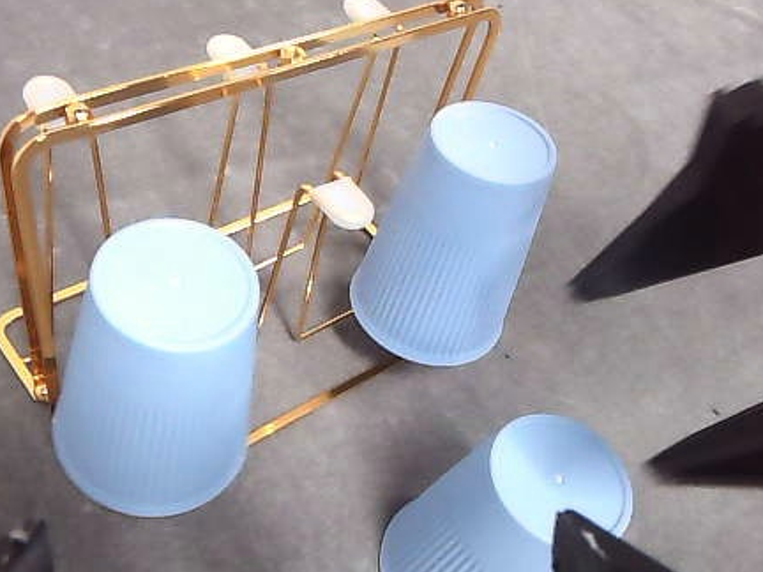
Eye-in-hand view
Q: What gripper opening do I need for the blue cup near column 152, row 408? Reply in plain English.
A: Measured across, the blue cup near column 152, row 408 comes to 6.5 cm.
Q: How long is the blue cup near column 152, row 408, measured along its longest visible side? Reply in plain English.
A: The estimated length of the blue cup near column 152, row 408 is 11.8 cm.
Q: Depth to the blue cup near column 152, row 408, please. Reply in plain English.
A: In this image, the depth of the blue cup near column 152, row 408 is roughly 27.2 cm.
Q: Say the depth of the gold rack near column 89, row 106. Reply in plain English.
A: From the viewpoint of this photo, the gold rack near column 89, row 106 is 27.3 cm away.
